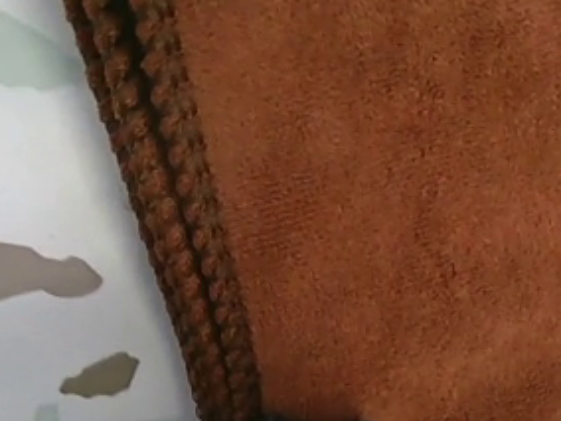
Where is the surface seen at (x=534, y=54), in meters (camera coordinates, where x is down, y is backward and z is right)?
(-0.028, -0.140, 0.046)

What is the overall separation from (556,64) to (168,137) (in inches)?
2.84

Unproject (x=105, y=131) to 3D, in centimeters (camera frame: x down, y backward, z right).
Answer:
(-1.2, -12.6, -2.7)

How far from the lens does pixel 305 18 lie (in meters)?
0.13

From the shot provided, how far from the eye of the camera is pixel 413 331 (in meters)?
0.15

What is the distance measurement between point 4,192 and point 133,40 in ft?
0.10

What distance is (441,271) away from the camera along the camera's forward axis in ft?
0.48

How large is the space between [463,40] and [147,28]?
0.05m

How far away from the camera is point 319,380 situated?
0.470 ft

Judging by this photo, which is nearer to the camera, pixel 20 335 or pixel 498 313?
pixel 20 335

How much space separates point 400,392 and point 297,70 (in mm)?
65

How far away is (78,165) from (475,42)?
0.07 m

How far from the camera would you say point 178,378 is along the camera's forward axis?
141 mm

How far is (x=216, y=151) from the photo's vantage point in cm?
12.8

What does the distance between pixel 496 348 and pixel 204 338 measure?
62 millimetres

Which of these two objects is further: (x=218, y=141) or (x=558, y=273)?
(x=558, y=273)

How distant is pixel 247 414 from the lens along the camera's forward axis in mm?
141

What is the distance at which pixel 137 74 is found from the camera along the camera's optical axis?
0.12m

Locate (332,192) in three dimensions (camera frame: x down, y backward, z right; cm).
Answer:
(-0.3, -13.5, 0.9)

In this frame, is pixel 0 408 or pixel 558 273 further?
pixel 558 273

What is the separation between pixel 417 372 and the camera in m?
0.15
